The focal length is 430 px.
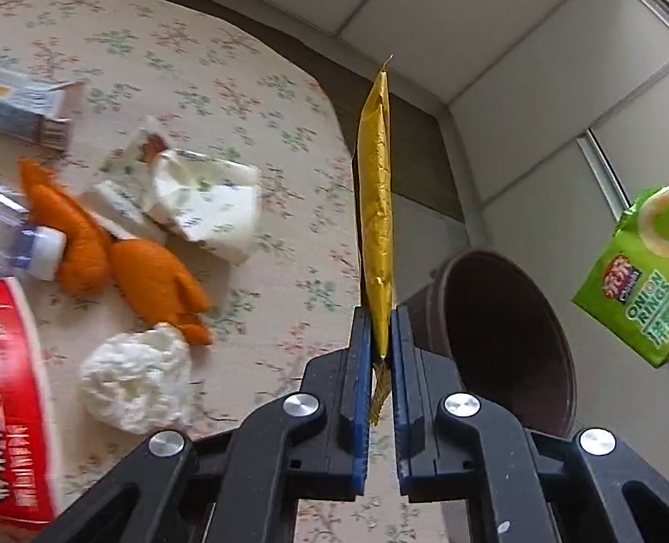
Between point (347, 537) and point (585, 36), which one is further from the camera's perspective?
point (585, 36)

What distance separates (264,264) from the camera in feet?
1.144

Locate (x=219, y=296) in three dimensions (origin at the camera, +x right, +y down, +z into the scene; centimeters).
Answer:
(-8.5, 2.0, 31.3)

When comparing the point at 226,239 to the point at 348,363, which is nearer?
the point at 348,363

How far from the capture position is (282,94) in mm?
464

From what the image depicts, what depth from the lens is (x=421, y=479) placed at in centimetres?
6.9

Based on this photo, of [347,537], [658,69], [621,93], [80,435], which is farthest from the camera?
[621,93]

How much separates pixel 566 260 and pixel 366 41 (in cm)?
71.0

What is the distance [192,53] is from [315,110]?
6.34 inches

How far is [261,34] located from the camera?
2.971 feet

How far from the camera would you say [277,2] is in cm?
86.6

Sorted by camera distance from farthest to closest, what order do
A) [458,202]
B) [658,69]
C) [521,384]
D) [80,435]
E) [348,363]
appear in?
1. [458,202]
2. [658,69]
3. [521,384]
4. [80,435]
5. [348,363]

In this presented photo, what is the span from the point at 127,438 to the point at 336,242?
25.7 centimetres

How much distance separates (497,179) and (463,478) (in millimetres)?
979

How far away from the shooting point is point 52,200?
0.773ft

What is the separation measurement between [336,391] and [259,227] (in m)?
0.286

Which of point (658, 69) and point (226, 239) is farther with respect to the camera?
point (658, 69)

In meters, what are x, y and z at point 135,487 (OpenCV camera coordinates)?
(-0.033, 0.036, 0.060)

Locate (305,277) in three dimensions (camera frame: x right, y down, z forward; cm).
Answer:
(-2.5, 0.5, 36.9)

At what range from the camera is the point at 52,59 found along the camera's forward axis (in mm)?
297

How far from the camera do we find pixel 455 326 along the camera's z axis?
1.980 ft

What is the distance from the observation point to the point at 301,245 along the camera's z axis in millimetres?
381

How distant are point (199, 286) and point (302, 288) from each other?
0.328 ft
